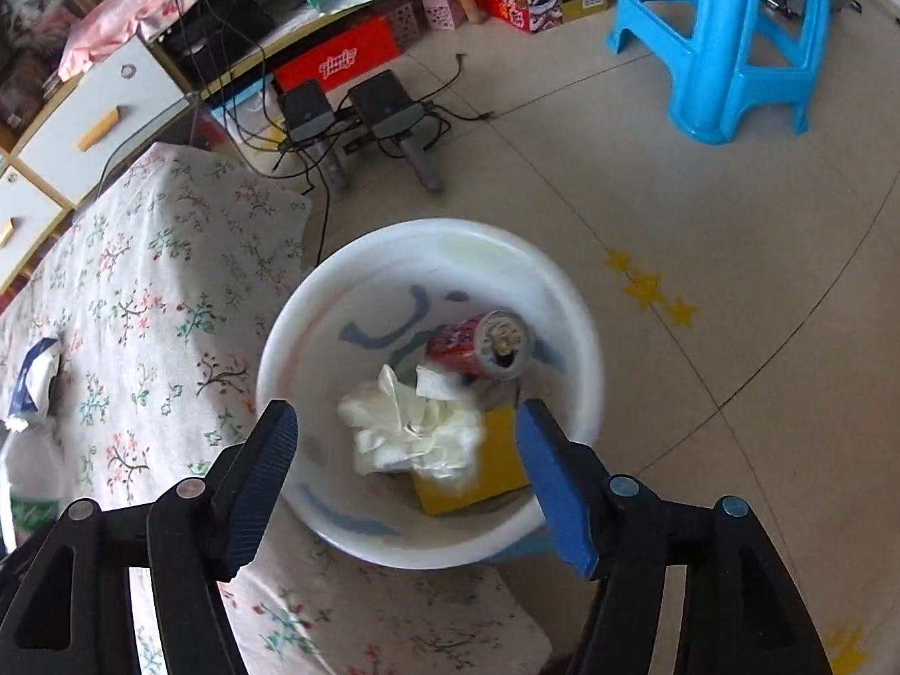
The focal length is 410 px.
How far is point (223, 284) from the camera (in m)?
0.298
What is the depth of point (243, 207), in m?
0.430
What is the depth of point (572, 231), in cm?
54.9
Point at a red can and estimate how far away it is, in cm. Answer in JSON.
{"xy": [491, 345], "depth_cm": 27.2}
